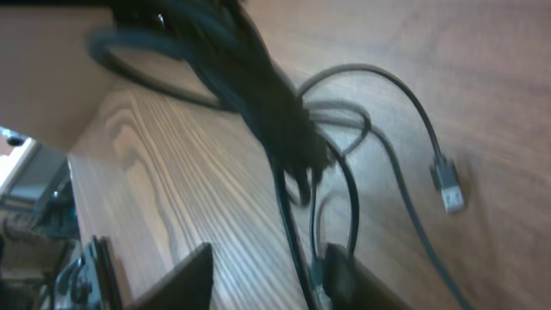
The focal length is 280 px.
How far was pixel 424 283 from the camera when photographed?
0.176 m

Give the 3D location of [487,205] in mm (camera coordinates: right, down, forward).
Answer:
(134, 32, 172)

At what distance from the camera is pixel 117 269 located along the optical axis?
0.381 meters

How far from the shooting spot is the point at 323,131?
0.872 feet

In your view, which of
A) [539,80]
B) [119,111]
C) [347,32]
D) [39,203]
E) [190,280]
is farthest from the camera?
[39,203]

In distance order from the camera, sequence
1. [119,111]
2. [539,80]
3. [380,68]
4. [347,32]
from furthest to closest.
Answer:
[119,111]
[347,32]
[380,68]
[539,80]

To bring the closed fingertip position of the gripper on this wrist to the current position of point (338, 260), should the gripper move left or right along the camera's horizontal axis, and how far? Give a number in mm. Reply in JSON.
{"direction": "right", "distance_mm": 19}

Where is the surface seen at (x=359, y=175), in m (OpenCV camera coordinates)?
(0.071, 0.017, 0.229)

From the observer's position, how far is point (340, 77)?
27.9 cm

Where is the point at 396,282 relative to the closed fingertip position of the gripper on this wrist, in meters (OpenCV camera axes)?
(0.083, 0.050, 0.090)

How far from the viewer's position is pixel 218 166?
33.7cm

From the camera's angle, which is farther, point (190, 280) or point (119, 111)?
point (119, 111)

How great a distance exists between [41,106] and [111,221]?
0.400 metres

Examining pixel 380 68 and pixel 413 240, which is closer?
pixel 413 240

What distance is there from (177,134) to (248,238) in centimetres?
22.2

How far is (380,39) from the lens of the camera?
26.8 centimetres

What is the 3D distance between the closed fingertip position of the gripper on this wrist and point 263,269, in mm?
167

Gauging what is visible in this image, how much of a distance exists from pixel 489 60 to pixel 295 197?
183mm

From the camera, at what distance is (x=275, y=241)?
0.823ft

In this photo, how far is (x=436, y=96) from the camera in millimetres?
216

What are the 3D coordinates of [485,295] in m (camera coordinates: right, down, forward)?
(0.121, 0.081, 0.157)

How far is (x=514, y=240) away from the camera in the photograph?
15.9 cm

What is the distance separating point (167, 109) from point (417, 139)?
15.46 inches

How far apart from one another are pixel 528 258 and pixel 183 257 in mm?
295

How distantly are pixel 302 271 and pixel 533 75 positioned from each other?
214mm

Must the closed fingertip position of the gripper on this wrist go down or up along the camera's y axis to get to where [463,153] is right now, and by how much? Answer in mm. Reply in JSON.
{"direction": "up", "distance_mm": 35}
